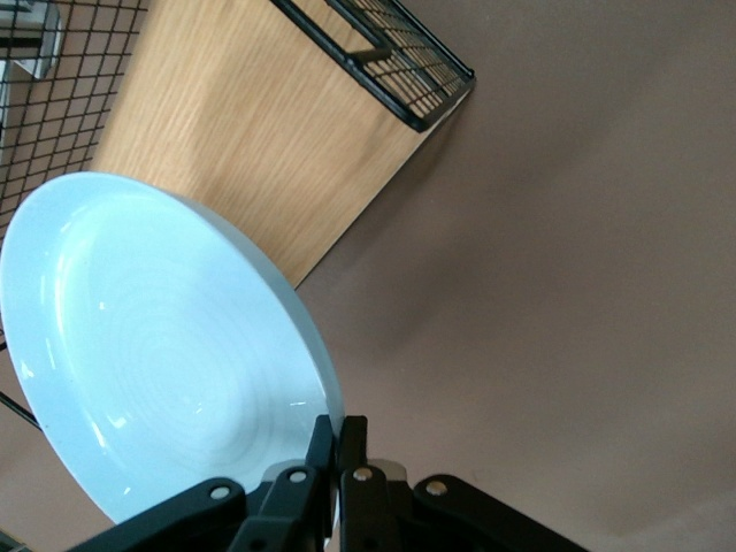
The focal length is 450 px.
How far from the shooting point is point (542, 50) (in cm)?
32.2

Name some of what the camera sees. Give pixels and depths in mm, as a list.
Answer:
- plate (161, 344): 187 mm

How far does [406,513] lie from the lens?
10.8 cm

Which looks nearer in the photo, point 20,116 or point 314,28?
point 314,28

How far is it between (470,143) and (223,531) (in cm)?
33.2

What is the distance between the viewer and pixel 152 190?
144mm

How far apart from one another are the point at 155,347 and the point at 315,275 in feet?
0.915

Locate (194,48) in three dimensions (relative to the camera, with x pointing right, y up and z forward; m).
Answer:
(-0.093, 0.121, 0.233)

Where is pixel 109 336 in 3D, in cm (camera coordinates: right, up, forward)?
(-11.7, -2.6, 19.7)

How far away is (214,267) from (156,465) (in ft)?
0.386

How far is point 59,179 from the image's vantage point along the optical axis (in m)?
0.152

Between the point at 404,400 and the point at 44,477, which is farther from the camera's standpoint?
the point at 44,477

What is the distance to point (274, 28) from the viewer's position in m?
0.218

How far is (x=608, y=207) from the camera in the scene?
0.358 metres

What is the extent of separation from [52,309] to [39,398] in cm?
4.6

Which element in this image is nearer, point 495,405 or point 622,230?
point 622,230

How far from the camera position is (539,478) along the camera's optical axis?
0.499m

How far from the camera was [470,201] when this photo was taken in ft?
1.267
